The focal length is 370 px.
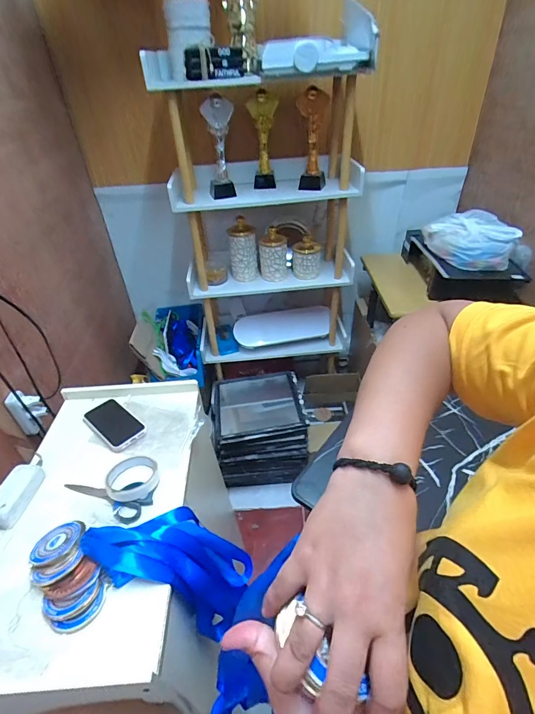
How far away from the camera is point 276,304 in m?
1.75

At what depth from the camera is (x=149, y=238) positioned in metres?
1.58

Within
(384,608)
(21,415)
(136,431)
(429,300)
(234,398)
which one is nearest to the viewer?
(384,608)

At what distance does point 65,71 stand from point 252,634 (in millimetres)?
1442

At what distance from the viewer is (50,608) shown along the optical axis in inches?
19.21

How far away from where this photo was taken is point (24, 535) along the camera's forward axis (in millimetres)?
589

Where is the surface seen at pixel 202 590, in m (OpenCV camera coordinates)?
(-0.100, 0.358, 0.567)

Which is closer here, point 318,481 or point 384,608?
point 384,608

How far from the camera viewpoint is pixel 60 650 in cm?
46.1

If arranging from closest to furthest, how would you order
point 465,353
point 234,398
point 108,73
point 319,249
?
point 465,353
point 108,73
point 319,249
point 234,398

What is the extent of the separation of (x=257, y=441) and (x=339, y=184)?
3.195 ft

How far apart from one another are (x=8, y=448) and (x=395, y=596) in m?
0.96

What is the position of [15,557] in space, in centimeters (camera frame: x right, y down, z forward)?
(-38.2, 30.4, 56.1)

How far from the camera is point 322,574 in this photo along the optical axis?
0.797 feet

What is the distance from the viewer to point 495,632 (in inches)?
7.92

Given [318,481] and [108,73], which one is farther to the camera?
[108,73]

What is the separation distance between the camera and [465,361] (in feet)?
1.09

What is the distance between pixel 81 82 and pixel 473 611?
1.49m

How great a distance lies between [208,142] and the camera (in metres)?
1.16

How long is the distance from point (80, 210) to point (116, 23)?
20.99 inches

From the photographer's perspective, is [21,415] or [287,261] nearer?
[21,415]

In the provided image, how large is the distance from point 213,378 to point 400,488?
1.41m

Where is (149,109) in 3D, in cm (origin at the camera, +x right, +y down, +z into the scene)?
(-35.8, -74.7, 111.7)
